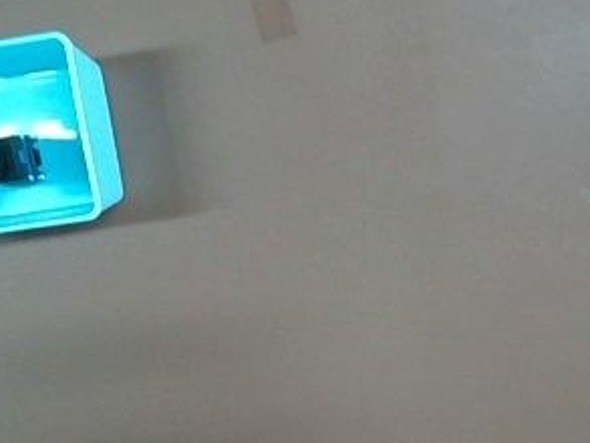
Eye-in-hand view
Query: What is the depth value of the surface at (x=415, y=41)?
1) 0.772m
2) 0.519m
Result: 2) 0.519m
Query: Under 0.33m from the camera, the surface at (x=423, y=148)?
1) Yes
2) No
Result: 2) No
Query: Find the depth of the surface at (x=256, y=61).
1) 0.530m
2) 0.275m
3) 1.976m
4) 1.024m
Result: 1) 0.530m
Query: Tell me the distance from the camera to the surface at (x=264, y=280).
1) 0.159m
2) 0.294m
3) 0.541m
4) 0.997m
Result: 3) 0.541m
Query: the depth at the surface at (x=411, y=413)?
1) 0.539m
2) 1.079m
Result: 1) 0.539m
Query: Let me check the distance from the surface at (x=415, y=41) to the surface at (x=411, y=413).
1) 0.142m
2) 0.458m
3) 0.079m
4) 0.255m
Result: 4) 0.255m
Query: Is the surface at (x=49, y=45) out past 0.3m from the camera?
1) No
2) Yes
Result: 2) Yes
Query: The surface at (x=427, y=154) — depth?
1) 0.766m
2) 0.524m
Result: 2) 0.524m
